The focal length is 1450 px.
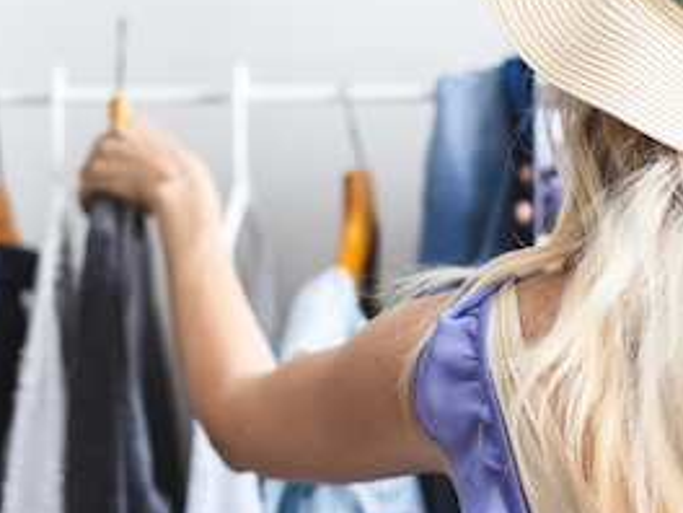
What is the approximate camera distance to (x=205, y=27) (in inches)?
66.8

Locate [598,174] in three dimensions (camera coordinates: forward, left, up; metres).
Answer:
(0.86, -0.15, 0.05)

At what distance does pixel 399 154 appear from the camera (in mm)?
1701

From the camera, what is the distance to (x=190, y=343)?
111 centimetres

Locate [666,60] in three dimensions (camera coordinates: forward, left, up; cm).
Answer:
(81, -18, 11)

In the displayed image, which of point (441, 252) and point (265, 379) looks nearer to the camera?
point (265, 379)

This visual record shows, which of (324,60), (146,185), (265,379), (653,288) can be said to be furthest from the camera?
(324,60)

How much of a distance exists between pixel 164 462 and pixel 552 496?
0.62m

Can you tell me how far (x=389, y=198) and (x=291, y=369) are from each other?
72 cm

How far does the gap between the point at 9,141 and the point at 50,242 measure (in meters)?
0.41

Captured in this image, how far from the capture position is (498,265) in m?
0.88

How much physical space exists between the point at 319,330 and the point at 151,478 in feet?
0.65

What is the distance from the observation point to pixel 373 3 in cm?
169

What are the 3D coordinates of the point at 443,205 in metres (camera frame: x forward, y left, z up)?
(1.43, -0.10, 0.05)

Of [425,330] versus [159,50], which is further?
[159,50]

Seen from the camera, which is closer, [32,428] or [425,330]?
[425,330]

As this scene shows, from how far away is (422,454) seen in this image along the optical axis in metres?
0.95

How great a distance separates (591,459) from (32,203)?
1052mm

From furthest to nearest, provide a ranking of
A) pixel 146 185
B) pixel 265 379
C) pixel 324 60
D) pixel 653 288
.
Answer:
pixel 324 60
pixel 146 185
pixel 265 379
pixel 653 288

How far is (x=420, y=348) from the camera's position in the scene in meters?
0.89

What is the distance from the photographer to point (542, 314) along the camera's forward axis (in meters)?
0.85

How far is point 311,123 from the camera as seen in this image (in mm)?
1698

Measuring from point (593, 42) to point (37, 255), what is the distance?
0.78 m
